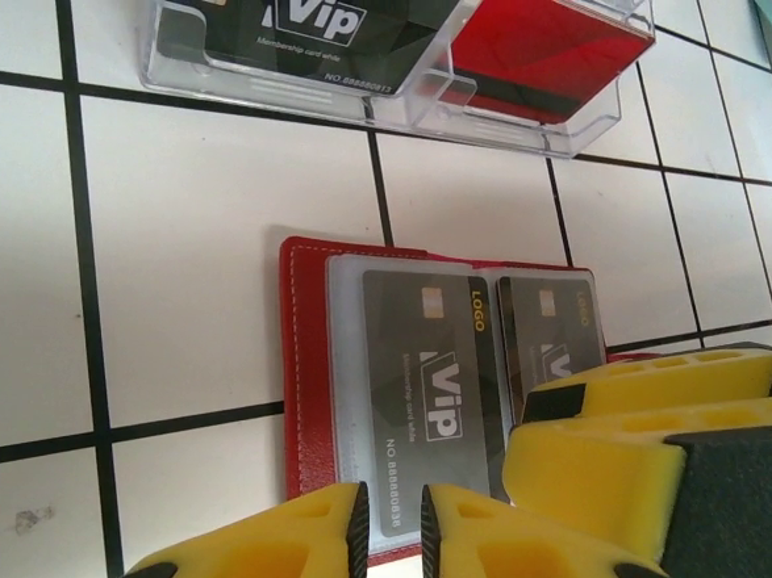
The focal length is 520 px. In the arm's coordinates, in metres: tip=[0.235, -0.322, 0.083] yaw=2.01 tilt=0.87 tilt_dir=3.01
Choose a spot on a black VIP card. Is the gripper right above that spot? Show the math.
Black VIP card: pixel (435, 407)
Spot straight below the gripper: (260, 481)
Offset right in the picture ~ 0.057 m
Offset up in the picture ~ 0.023 m
Picture right, in the arm's axes = (cos(yaw), sin(yaw)) = (cos(2.01), sin(2.01)) = (-0.425, 0.905)
Picture up, in the arm's axes = (-sin(yaw), cos(yaw)) = (-0.905, -0.425)
Move = offset right * picture right + offset up * picture up = 0.057 * (-0.425, 0.905) + 0.023 * (-0.905, -0.425) = (-0.045, 0.042) m
New position = tip + move = (0.235, -0.322) + (-0.045, 0.042) = (0.190, -0.280) m
Length of the move = sqrt((-0.045)**2 + 0.042**2) = 0.062 m
Lined up (within 0.02 m)? 0.062 >= 0.02, so no
